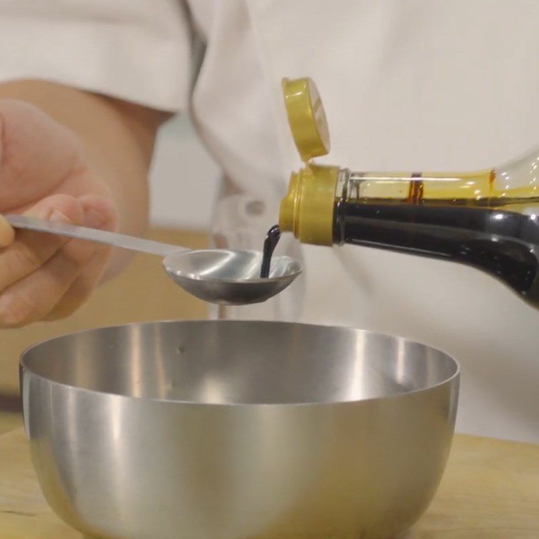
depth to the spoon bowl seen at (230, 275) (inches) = 21
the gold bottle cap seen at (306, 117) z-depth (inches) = 18
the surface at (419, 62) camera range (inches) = 24
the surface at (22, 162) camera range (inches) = 22
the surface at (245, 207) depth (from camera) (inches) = 27
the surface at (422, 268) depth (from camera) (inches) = 24
